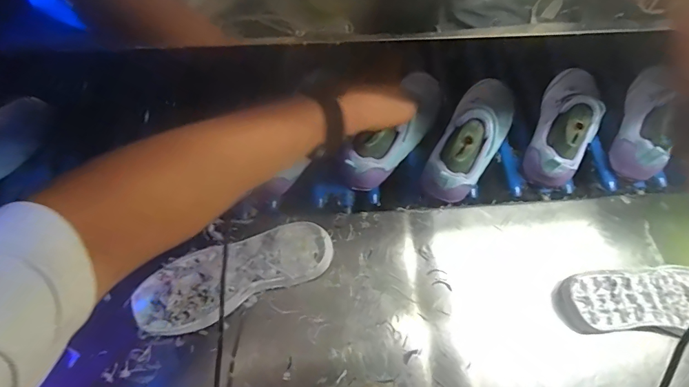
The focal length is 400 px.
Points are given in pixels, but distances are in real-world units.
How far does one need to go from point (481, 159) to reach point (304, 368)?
1.100ft

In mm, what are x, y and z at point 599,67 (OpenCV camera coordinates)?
(412, -204, 648)

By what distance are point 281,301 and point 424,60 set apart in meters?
0.466

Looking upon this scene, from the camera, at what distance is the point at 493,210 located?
0.523m

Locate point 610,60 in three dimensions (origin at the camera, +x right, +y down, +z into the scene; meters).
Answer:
(0.422, -0.210, 0.635)

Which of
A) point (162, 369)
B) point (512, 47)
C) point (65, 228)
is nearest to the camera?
point (65, 228)

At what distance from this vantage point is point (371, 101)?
39.1 cm

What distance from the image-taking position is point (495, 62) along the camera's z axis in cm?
67.8

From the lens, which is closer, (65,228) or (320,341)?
(65,228)

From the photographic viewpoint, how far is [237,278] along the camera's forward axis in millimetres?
454

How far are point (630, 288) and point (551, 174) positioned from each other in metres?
0.158

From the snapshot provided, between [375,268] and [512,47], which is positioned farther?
[512,47]

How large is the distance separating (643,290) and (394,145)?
1.096 ft

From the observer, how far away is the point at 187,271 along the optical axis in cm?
45.7

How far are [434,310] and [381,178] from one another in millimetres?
182

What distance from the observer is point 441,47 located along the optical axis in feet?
2.194

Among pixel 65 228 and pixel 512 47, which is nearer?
pixel 65 228

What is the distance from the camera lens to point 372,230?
0.498 metres

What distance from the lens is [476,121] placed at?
0.507m

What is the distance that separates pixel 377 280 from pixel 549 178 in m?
0.266

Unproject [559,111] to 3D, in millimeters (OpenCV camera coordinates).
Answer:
(290, -111, 542)

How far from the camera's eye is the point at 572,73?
1.991 feet

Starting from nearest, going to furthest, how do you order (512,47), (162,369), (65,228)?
1. (65,228)
2. (162,369)
3. (512,47)
